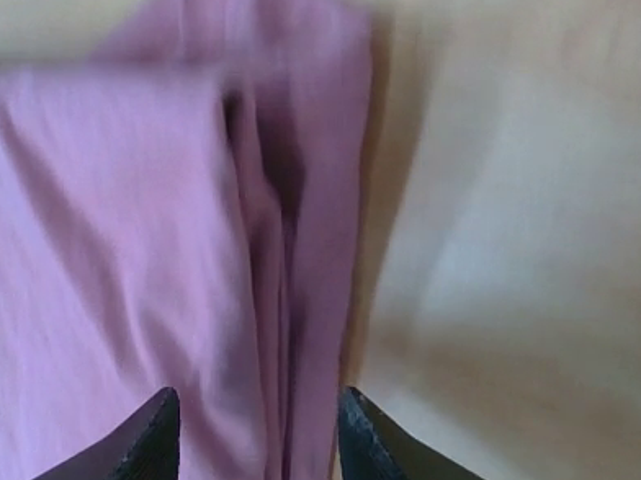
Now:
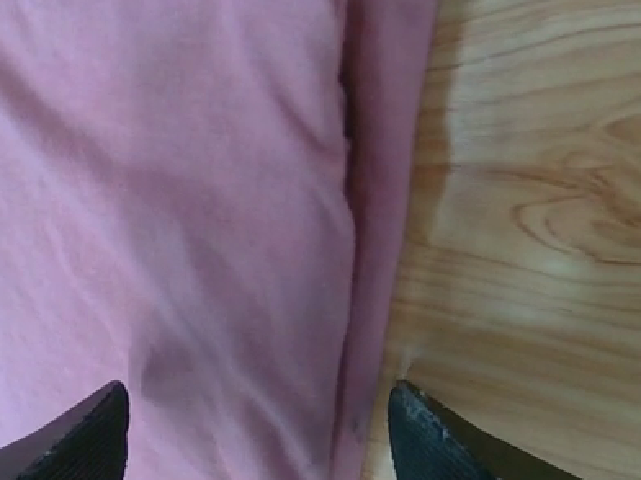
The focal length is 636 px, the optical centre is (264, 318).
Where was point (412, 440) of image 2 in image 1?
on the gripper
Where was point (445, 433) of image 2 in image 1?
on the gripper
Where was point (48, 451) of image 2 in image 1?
on the gripper
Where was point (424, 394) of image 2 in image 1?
on the gripper
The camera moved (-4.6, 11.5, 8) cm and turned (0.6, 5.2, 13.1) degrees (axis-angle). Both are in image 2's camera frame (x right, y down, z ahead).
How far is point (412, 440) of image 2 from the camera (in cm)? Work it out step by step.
Same point in image 1: it moves with the camera, so can't triangulate
Depth ~ 13.1 cm
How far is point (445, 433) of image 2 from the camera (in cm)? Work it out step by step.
Same point in image 1: it moves with the camera, so can't triangulate
Depth ~ 11.3 cm
